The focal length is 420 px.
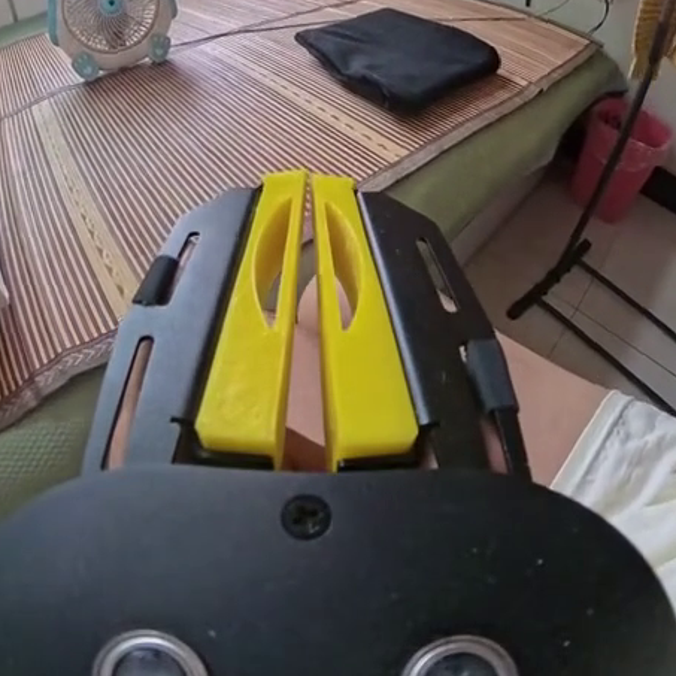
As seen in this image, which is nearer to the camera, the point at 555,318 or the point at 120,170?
the point at 120,170

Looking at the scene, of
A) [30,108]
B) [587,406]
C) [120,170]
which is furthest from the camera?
[30,108]

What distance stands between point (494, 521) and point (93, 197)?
0.751 meters

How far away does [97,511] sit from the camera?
0.055 metres

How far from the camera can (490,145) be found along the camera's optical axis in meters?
0.772

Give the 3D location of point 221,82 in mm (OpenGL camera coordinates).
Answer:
(-279, 586, -835)

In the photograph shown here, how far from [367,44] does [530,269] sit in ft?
2.997

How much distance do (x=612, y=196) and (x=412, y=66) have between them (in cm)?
109.4

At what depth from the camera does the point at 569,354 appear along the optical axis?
119.9 cm

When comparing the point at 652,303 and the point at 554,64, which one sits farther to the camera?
the point at 652,303

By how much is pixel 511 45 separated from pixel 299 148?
82.8 cm

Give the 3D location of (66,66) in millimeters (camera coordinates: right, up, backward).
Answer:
(-834, 752, -909)

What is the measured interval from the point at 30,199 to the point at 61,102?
408 millimetres

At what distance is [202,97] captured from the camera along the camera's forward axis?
31.29 inches

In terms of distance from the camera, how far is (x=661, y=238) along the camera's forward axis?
1.435 metres

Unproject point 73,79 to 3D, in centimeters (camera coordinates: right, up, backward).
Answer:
(-74.3, 65.7, -85.8)

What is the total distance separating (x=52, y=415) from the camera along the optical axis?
45.5 cm

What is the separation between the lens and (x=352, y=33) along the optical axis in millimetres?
862

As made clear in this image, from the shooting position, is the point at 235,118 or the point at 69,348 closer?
the point at 69,348

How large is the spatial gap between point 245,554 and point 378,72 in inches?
35.81

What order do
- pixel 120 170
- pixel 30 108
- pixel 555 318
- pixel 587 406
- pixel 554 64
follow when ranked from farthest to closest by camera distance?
pixel 555 318
pixel 554 64
pixel 30 108
pixel 120 170
pixel 587 406

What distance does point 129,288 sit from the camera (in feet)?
1.756

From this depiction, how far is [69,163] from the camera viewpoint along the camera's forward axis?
0.663m
